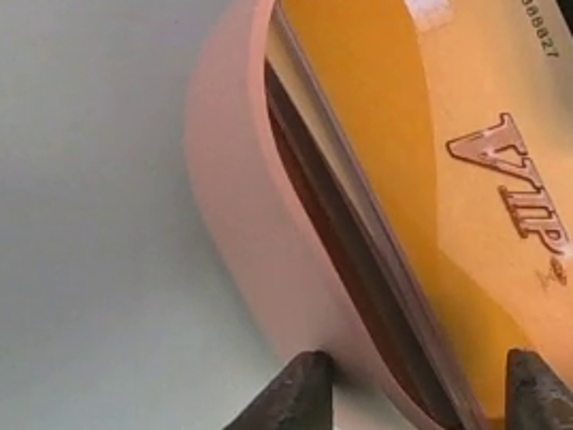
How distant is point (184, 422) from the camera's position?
16.5 cm

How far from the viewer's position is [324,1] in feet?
0.51

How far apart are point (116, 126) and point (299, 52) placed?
39mm

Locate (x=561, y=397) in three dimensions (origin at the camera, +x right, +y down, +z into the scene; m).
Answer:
(0.036, 0.024, 0.114)

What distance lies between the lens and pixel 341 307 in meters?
0.13

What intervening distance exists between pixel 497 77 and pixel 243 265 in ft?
0.19

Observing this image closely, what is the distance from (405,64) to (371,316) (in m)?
0.04

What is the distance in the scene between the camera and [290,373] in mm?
133

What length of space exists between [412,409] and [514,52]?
0.07 meters

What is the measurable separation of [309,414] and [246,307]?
0.184 feet

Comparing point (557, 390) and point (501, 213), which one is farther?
point (501, 213)

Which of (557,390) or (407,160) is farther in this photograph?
(407,160)

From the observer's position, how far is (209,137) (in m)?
0.15

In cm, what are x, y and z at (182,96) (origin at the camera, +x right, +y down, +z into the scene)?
(-1.9, -2.2, 17.6)

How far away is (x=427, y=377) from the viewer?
156mm

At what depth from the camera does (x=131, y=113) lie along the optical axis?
0.564ft

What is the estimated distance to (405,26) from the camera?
159mm

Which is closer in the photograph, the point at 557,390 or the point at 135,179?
the point at 557,390

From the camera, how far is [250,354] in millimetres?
172

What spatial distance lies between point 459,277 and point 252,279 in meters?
0.04

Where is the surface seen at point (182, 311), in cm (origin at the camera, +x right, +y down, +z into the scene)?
(-1.8, 1.8, 16.9)
